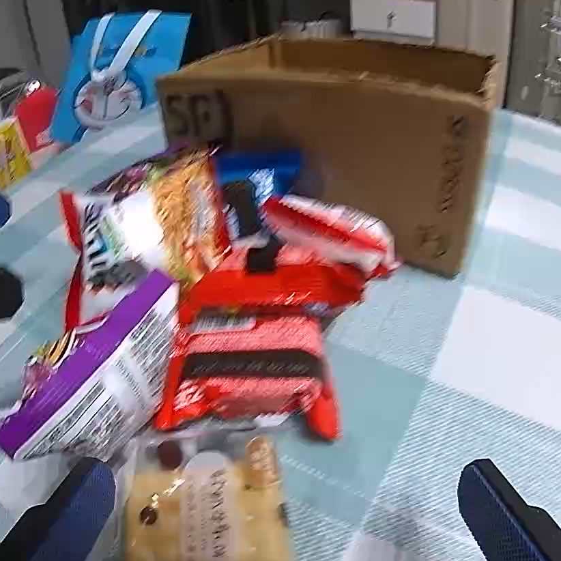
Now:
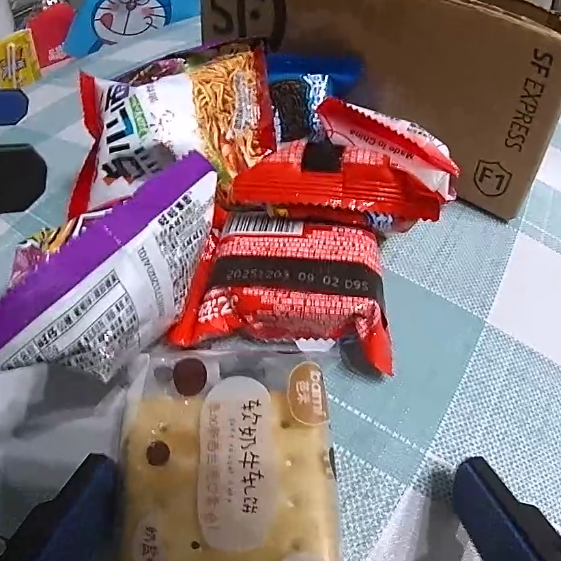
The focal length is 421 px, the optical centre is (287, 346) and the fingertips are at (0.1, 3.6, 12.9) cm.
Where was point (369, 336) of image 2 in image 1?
[313, 408]
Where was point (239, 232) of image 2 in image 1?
[202, 331]
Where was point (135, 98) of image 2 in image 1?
[106, 219]
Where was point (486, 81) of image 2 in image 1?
[410, 154]
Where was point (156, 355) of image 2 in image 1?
[146, 437]
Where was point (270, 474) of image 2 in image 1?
[235, 526]
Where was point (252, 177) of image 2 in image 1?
[207, 285]
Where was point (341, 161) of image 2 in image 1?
[275, 264]
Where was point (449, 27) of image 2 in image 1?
[370, 109]
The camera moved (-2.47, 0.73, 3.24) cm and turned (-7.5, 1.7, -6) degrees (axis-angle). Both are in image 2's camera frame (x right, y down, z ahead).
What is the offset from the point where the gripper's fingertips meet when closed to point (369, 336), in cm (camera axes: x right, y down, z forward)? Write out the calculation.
Match in image 1: (313, 408)
Lens distortion: small
Corrected for the turn = (313, 408) rotated by (7.5, -1.7, 6) degrees = (297, 354)
Disparity in x = 297 - 369 = -72 px
Pixels from centre = 297 - 287 = 10 px
Depth = (focal length · move right - pixels from centre · move ahead) / disparity = (421 · (-2.47) - 10 · 3.24) / (-72) = (-1039.87 - 32.4) / (-72) = -1072.27 / (-72) = 14.9 cm
Right of the camera = (x - centre x) · depth / focal length = (369 - 287) · 14.9 / 421 = 2.9 cm
Down from the camera = (y - centre y) · depth / focal length = (336 - 346) · 14.9 / 421 = -0.4 cm
From the fingertips = (right, down, depth) - fingertips = (2.9, -0.4, 14.9) - (0.1, 3.6, 12.9) = (2.8, -4.0, 2.0) cm
If I closed now, would that point be between the fingertips? no
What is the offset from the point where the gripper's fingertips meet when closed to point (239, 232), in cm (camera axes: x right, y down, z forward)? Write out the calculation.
Match in image 1: (202, 331)
Lens distortion: small
Corrected for the turn = (202, 331) rotated by (7.5, -1.7, 6) degrees = (193, 265)
Disparity in x = 193 - 239 = -46 px
Pixels from centre = 193 - 287 = -94 px
Depth = (focal length · move right - pixels from centre · move ahead) / disparity = (421 · (-2.47) - (-94) · 3.24) / (-46) = (-1039.87 - (-304.56)) / (-46) = -735.31 / (-46) = 16.0 cm
Right of the camera ≈ -1.9 cm
Down from the camera ≈ -4.5 cm
From the fingertips = (right, down, depth) - fingertips = (-1.9, -4.5, 16.0) - (0.1, 3.6, 12.9) = (-2.0, -8.1, 3.1) cm
If I closed now, would that point be between the fingertips? no
